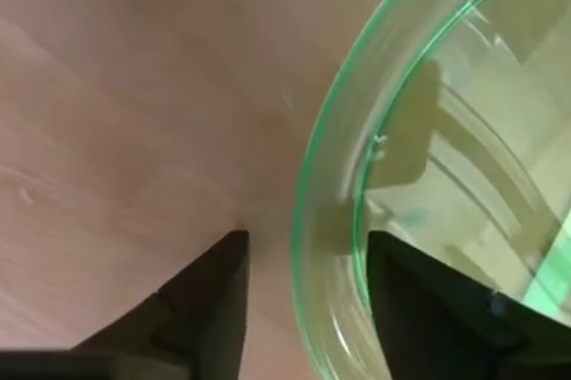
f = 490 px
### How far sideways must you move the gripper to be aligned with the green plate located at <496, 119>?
Right by 4.3 centimeters.

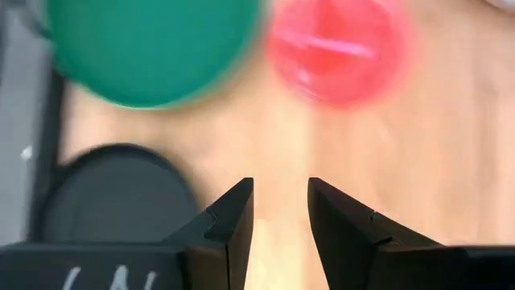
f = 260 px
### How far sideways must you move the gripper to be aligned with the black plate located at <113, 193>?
Left by 18.6 centimeters.

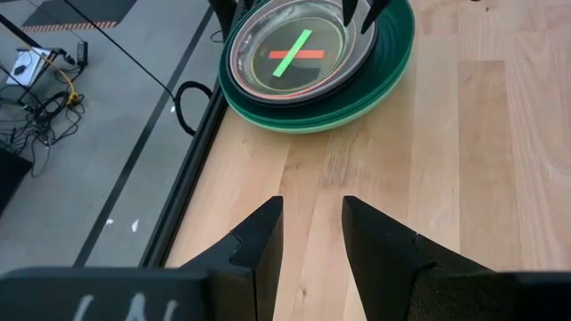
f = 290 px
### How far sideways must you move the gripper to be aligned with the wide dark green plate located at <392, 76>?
Right by 10.4 centimeters.

